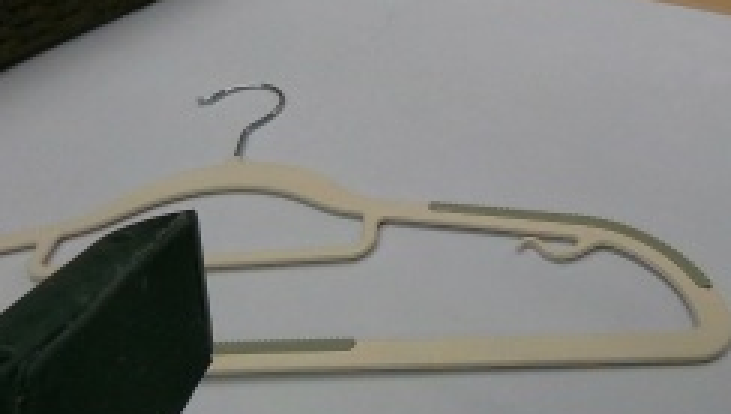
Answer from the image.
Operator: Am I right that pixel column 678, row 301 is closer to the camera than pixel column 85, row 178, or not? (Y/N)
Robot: Y
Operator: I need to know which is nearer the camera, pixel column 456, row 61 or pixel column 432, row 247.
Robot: That would be pixel column 432, row 247.
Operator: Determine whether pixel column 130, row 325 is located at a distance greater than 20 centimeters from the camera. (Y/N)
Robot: N
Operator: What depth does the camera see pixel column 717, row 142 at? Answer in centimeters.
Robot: The camera is 28.9 centimeters from pixel column 717, row 142.
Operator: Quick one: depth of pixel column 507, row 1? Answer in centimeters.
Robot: The camera is 43.8 centimeters from pixel column 507, row 1.
